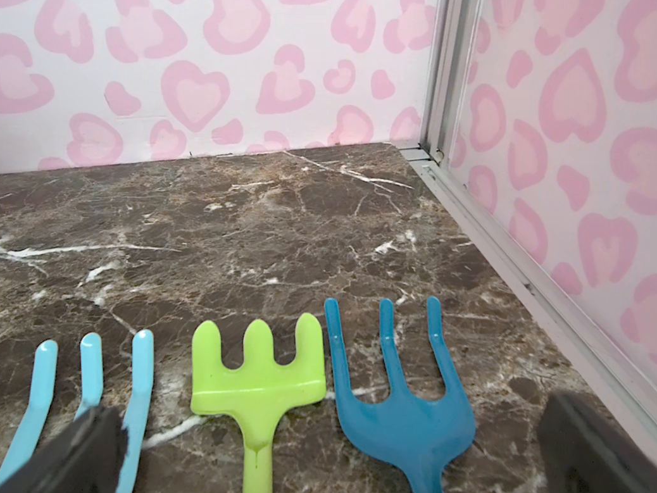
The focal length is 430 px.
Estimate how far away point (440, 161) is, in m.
0.55
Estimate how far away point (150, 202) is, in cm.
39.6
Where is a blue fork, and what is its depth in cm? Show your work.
Position in the image: (412, 432)
Edge pixels: (347, 438), (475, 423)
Size in pixels = sqrt((475 - 347)^2 + (438 - 423)^2) = 129 px
Real size ≈ 6.6 cm
Distance = focal length * real size / size in pixels = 430 * 6.6 / 129 = 22.0 cm
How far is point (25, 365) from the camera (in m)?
0.25
